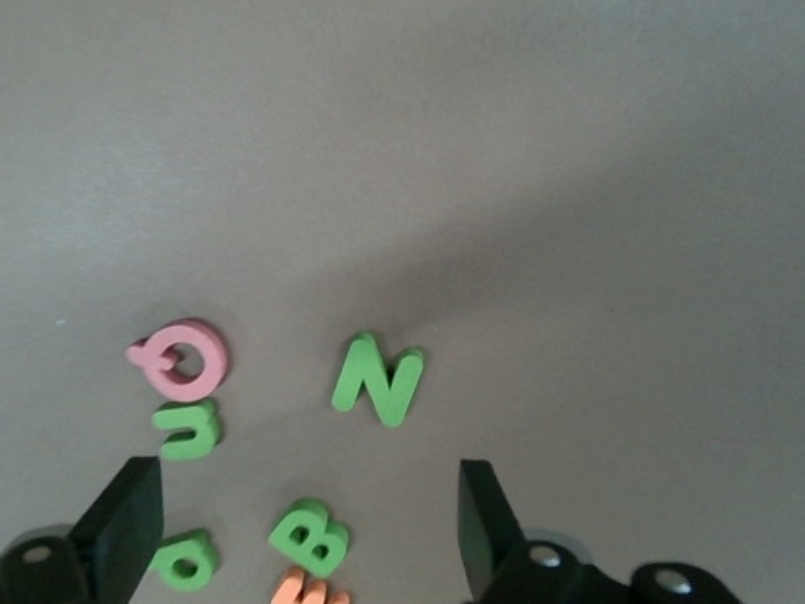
- Distance of the green letters from the gripper fingertips? (Unit: cm)
- 9.0 cm
